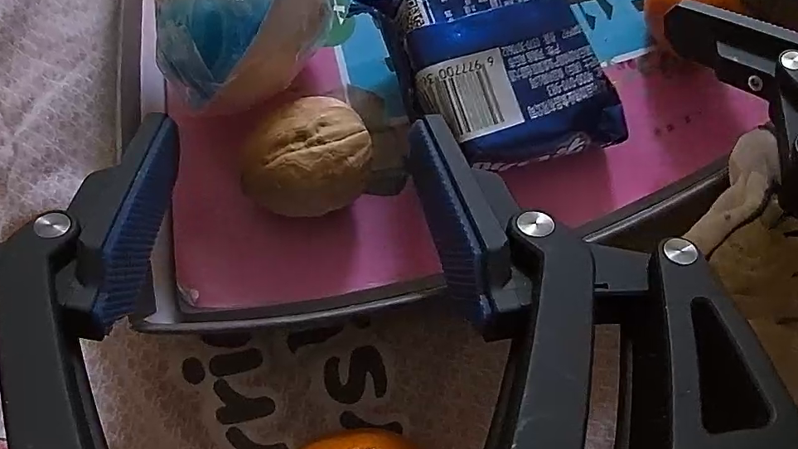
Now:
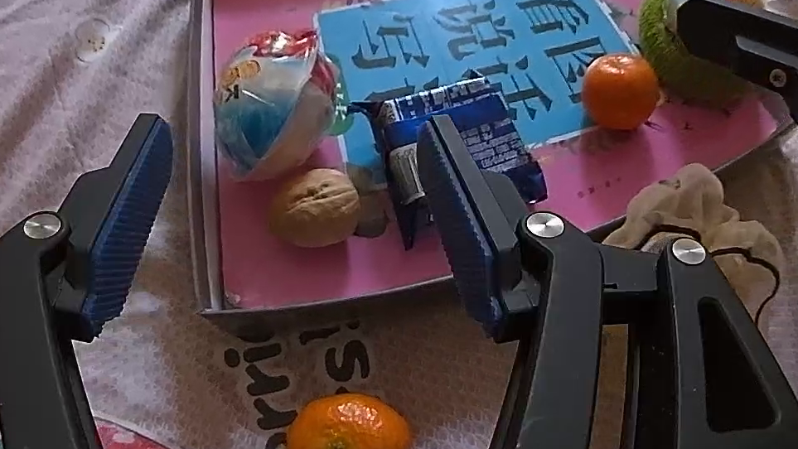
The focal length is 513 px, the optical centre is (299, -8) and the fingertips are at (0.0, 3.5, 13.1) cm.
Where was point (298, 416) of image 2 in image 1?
out of view
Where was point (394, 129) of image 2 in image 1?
[422, 38]
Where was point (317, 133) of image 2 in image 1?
[308, 42]
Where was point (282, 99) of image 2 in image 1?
out of view
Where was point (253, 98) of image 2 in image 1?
out of view
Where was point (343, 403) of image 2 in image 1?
out of view
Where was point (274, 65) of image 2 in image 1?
out of view
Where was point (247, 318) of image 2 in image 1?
[211, 328]
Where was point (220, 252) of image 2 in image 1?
[170, 227]
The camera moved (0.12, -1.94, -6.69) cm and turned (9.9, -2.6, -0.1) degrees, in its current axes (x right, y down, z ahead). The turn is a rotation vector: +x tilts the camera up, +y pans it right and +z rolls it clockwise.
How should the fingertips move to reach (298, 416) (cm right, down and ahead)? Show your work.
Match in image 1: out of view, so can't triangulate
Depth: about 12.5 cm
Right of the camera: about 0.0 cm
Down from the camera: about 13.8 cm
From the fingertips = (right, down, depth) - fingertips = (0.0, 13.8, 12.5) - (0.0, 3.5, 13.1) = (0.0, 10.3, -0.6) cm
Between the fingers? no
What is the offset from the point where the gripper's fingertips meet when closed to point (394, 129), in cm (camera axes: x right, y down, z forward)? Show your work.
Match in image 1: (422, 38)
Lens distortion: small
Corrected for the turn = (422, 38) rotated by (-9.9, 2.6, 0.1) degrees = (451, 131)
Disparity in x = 451 - 394 = 57 px
Pixels from centre = 451 - 299 = 152 px
Depth = (focal length * move right - pixels from centre * move ahead) / disparity = (513 * 0.12 - 152 * (-6.69)) / 57 = (61.56 - (-1016.88)) / 57 = 1078.44 / 57 = 18.9 cm
Right of the camera: about 3.6 cm
Down from the camera: about 5.2 cm
From the fingertips = (right, down, depth) - fingertips = (3.6, 5.2, 18.9) - (0.0, 3.5, 13.1) = (3.6, 1.7, 5.8) cm
Between the fingers? no
